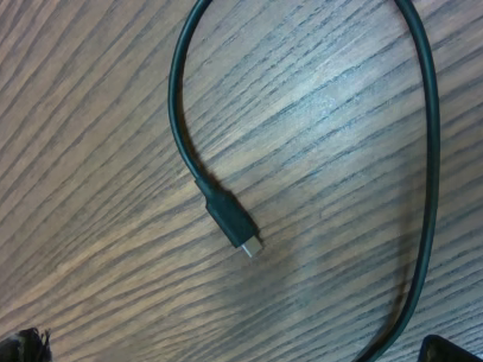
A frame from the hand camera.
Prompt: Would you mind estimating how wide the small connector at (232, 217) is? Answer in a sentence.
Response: A grasp on the small connector at (232, 217) requires a jaw opening of about 13mm.

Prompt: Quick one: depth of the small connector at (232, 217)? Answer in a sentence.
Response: The range from the camera to the small connector at (232, 217) is 169mm.

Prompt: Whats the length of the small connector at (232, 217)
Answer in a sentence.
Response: End to end, the small connector at (232, 217) spans about 38mm.

